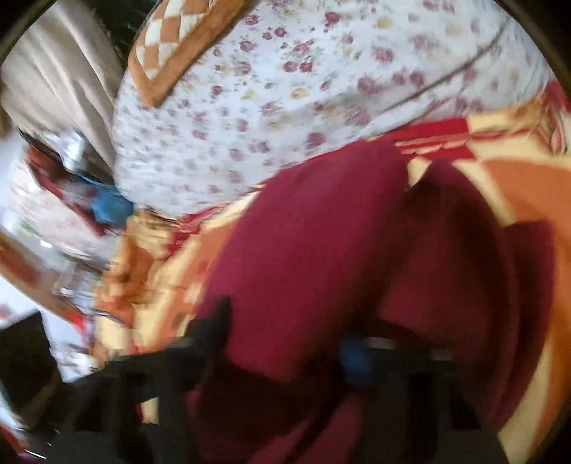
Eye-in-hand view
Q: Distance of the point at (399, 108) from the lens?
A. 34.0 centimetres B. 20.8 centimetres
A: B
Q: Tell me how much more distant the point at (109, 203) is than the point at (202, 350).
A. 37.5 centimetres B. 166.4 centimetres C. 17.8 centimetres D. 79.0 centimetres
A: D
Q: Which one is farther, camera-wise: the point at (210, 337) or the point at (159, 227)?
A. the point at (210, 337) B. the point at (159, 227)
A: B
